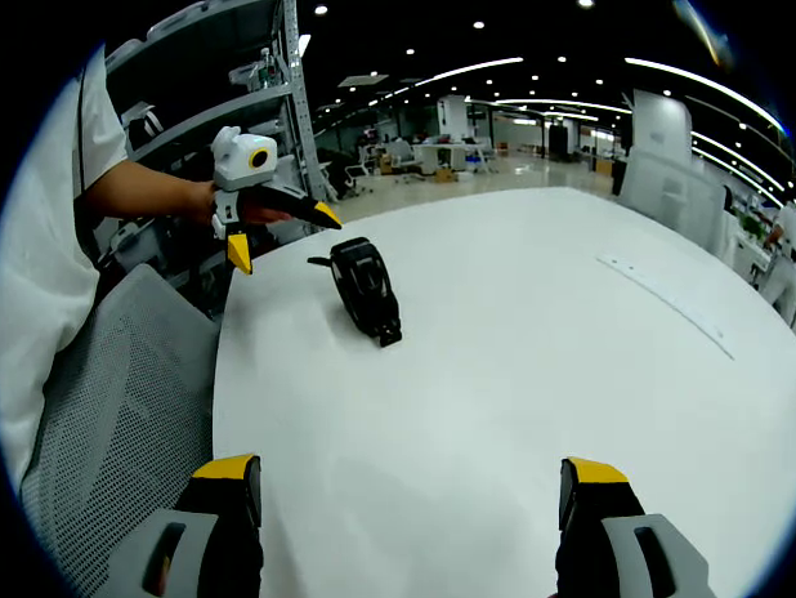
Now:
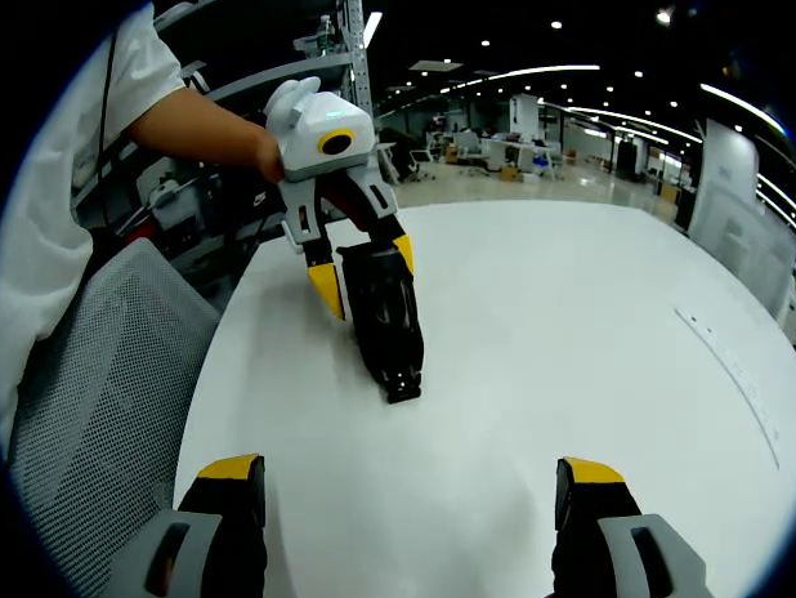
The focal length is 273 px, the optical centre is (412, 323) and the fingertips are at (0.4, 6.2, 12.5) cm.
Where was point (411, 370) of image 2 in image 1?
[393, 322]
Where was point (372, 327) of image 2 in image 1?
[359, 298]
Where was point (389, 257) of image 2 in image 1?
[363, 246]
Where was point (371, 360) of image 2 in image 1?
[363, 322]
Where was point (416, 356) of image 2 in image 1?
[394, 312]
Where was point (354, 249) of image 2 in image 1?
[339, 246]
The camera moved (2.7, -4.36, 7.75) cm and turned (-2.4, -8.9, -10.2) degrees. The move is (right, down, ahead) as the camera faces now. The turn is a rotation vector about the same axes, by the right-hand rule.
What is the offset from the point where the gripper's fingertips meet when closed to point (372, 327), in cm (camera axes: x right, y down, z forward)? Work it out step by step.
Same point in image 1: (359, 298)
Lens distortion: small
Corrected for the turn = (359, 298) rotated by (2.4, 8.9, 10.2) degrees = (408, 282)
Disparity in y = 282 − 327 = -45 px
Pixels from centre = 282 − 323 = -41 px
Depth = (focal length × move down − pixels from centre × move ahead) / disparity = (273 × (-4.36) − (-41) × 7.75) / (-45) = (-1190.28 − (-317.75)) / (-45) = -872.53 / (-45) = 19.4 cm
Right of the camera = (x − centre x) × depth / focal length = (372 − 412) × 19.4 / 273 = -2.8 cm
Down from the camera = (y − centre y) × depth / focal length = (327 − 323) × 19.4 / 273 = 0.3 cm
From the fingertips = (right, down, depth) − fingertips = (-2.8, 0.3, 19.4) − (0.4, 6.2, 12.5) = (-3.2, -5.9, 6.9) cm
Would the fingertips close on that exact spot? no
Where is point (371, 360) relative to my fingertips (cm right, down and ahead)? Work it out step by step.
Same point in image 1: (363, 322)
Lens distortion: small
Corrected for the turn = (363, 322) rotated by (2.4, 8.9, 10.2) degrees = (408, 306)
Disparity in y = 306 − 360 = -54 px
Pixels from centre = 306 − 323 = -17 px
Depth = (focal length × move down − pixels from centre × move ahead) / disparity = (273 × (-4.36) − (-17) × 7.75) / (-54) = (-1190.28 − (-131.75)) / (-54) = -1058.53 / (-54) = 19.6 cm
Right of the camera = (x − centre x) × depth / focal length = (371 − 412) × 19.6 / 273 = -2.9 cm
Down from the camera = (y − centre y) × depth / focal length = (360 − 323) × 19.6 / 273 = 2.7 cm
From the fingertips = (right, down, depth) − fingertips = (-2.9, 2.7, 19.6) − (0.4, 6.2, 12.5) = (-3.3, -3.5, 7.1) cm
Would the fingertips close on that exact spot? no
